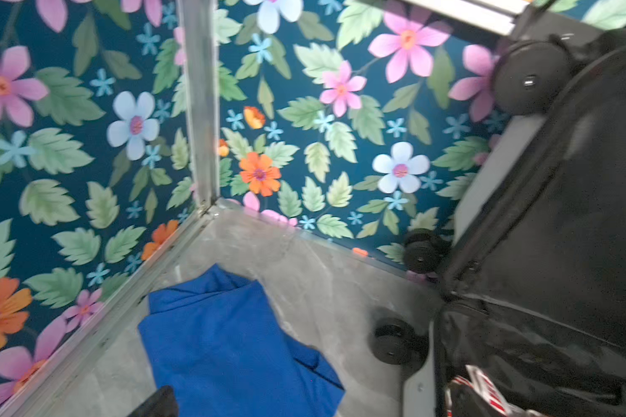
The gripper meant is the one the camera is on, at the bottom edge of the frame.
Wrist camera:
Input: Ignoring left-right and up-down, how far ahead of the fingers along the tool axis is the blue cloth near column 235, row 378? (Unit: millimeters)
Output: About 187 mm
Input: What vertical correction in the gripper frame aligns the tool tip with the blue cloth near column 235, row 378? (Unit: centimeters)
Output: Down 22.0 cm
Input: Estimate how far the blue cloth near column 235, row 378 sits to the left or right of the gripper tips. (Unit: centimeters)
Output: Left 10.3 cm
